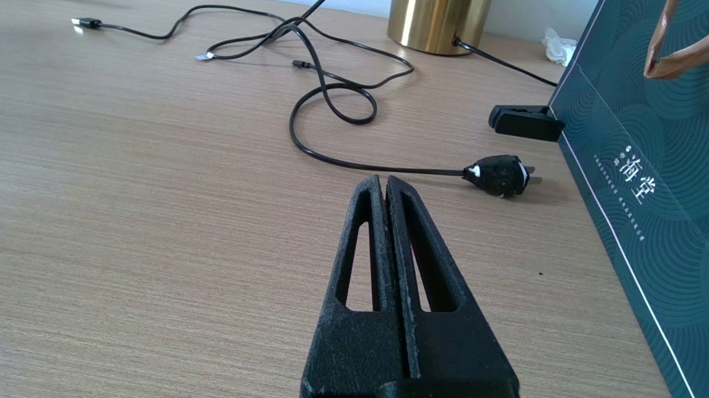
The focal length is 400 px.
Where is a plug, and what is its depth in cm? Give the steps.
Pixel: (498, 174)
Endpoints: (466, 179), (530, 173)
Span in pixels = √((530 − 466)² + (179 − 173)²) = 64 px
True span ≈ 5.0 cm
Distance = focal length × true span / span in pixels = 400 × 5.0 / 64 = 31.2 cm
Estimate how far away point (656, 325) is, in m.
0.223
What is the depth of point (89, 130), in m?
0.312
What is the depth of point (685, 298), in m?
0.208
